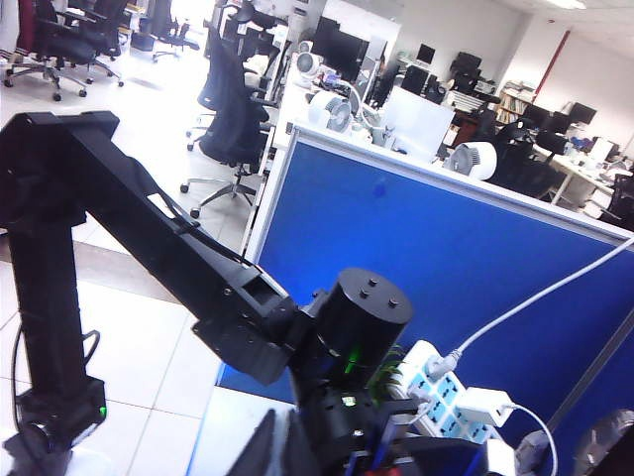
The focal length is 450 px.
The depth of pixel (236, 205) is 3.07 m.
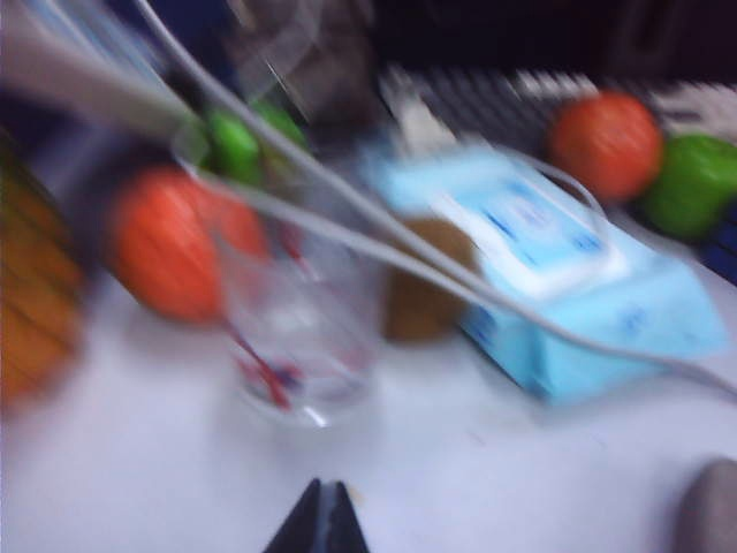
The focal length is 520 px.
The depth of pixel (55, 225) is 0.24 m.
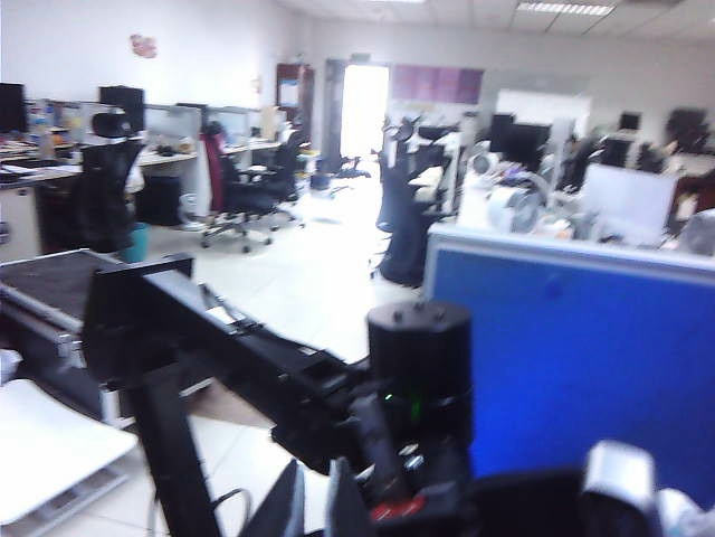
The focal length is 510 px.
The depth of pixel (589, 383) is 0.56 m.
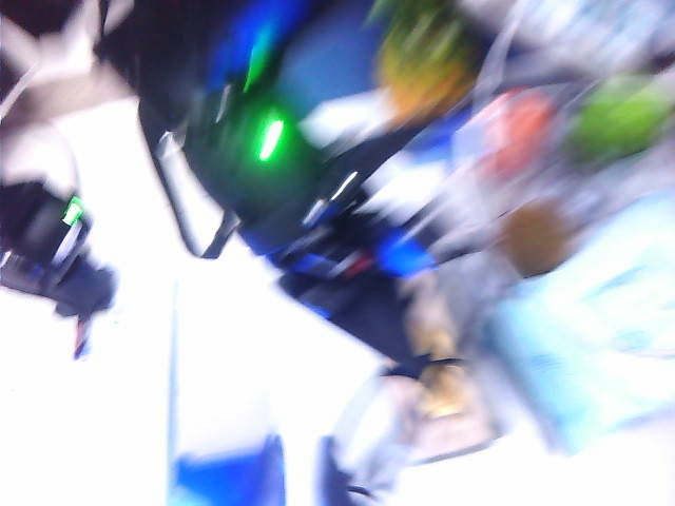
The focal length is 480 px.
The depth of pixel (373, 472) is 0.36 m.
